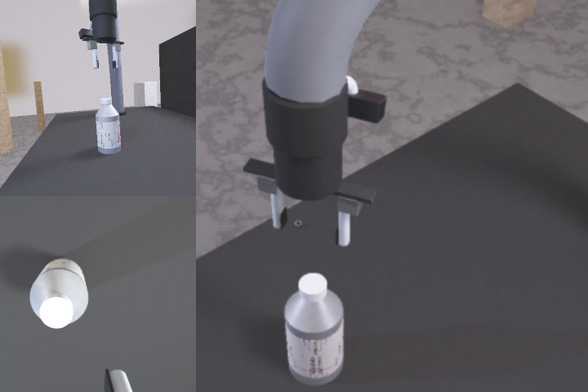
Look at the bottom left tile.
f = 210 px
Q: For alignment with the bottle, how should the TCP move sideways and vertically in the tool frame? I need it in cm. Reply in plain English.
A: 0.0 cm right and 1.8 cm up to line up with the bottle.
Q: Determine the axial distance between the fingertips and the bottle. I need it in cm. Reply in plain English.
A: About 9.6 cm, forward only.
